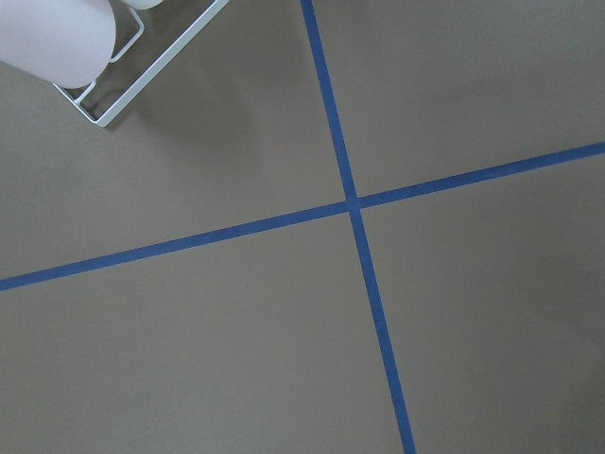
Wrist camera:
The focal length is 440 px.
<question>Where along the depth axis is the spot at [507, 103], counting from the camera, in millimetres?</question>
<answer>377 millimeters</answer>
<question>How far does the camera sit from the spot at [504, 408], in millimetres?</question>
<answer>370 millimeters</answer>
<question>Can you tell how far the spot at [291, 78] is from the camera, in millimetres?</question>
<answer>389 millimeters</answer>
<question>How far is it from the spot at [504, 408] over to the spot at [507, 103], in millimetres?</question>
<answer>259 millimeters</answer>
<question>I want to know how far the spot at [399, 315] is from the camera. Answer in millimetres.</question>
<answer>378 millimeters</answer>
